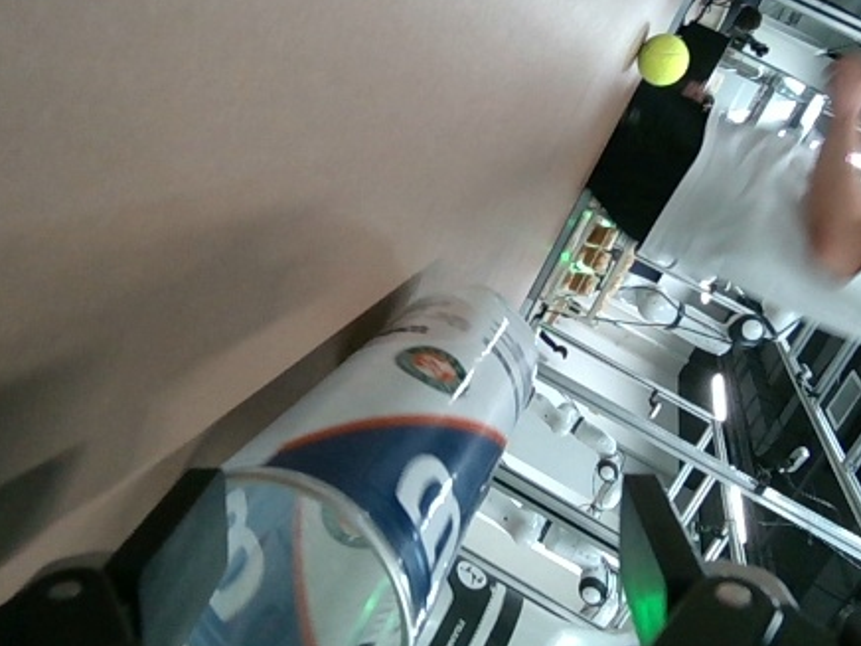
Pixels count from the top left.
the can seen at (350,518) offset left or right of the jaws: 1.8 cm to the left
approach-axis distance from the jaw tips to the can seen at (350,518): 1.1 cm
